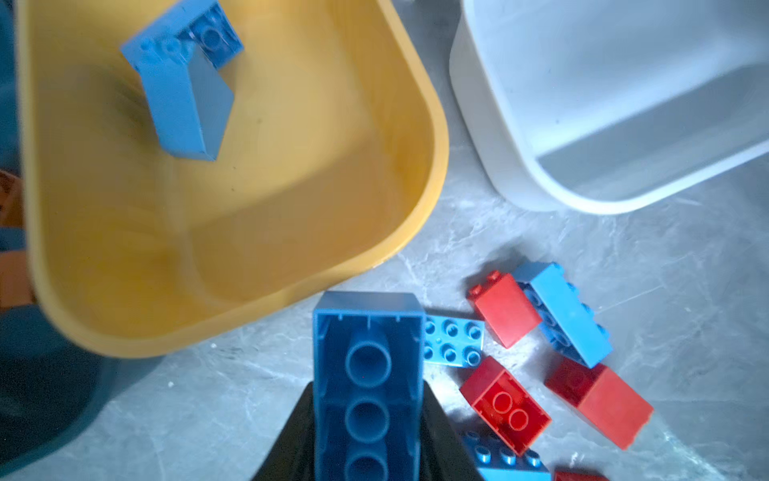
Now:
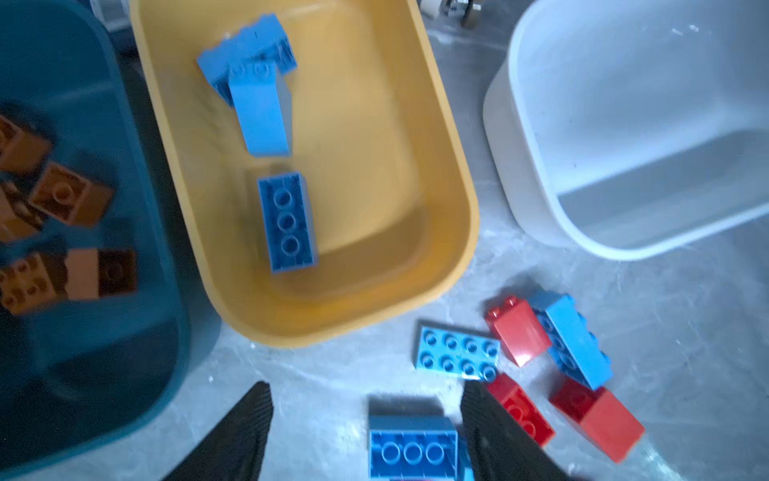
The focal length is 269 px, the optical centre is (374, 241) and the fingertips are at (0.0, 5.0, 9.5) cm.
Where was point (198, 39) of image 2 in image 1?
[123, 23]
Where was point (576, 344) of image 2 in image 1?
[567, 318]
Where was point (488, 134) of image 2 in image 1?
[455, 92]
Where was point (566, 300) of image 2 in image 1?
[552, 268]
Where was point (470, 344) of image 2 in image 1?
[450, 327]
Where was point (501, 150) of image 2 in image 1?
[469, 106]
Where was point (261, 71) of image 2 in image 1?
[172, 47]
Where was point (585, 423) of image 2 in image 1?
[584, 407]
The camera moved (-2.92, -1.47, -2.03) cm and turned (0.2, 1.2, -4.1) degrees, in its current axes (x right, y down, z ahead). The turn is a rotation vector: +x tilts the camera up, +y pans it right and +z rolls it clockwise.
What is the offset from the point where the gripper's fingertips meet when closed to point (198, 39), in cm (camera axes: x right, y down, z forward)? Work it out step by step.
Same point in image 1: (123, 23)
Lens distortion: small
Without the rotation = (123, 23) rotated by (-0.2, -1.2, 4.1) degrees = (130, 2)
Disparity in x = 130 - 198 = -68 px
Pixels from centre = 130 - 374 = -244 px
Depth = (focal length · move right - pixels from centre · move ahead) / disparity = (269 · (-2.92) - (-244) · (-2.03)) / (-68) = (-785.48 - 495.32) / (-68) = -1280.8 / (-68) = 18.8 cm
Right of the camera ≈ -12.3 cm
Down from the camera ≈ -13.3 cm
From the fingertips = (right, down, depth) - fingertips = (-12.3, -13.3, 18.8) - (0.0, 5.0, 9.5) = (-12.3, -18.3, 9.3) cm
Is that point where the fingertips would close? no
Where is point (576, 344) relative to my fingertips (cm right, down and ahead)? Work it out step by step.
Same point in image 1: (567, 318)
Lens distortion: small
Without the rotation = (567, 318) rotated by (-0.2, -1.2, 4.1) degrees = (553, 331)
Disparity in x = 553 - 576 = -23 px
Pixels from centre = 553 - 374 = 179 px
Depth = (focal length · move right - pixels from centre · move ahead) / disparity = (269 · (-2.92) - 179 · (-2.03)) / (-23) = (-785.48 - (-363.37)) / (-23) = -422.11 / (-23) = 18.4 cm
Right of the camera ≈ 13.9 cm
Down from the camera ≈ 6.6 cm
From the fingertips = (right, down, depth) - fingertips = (13.9, 6.6, 18.4) - (0.0, 5.0, 9.5) = (13.9, 1.6, 8.9) cm
Is that point where the fingertips would close? no
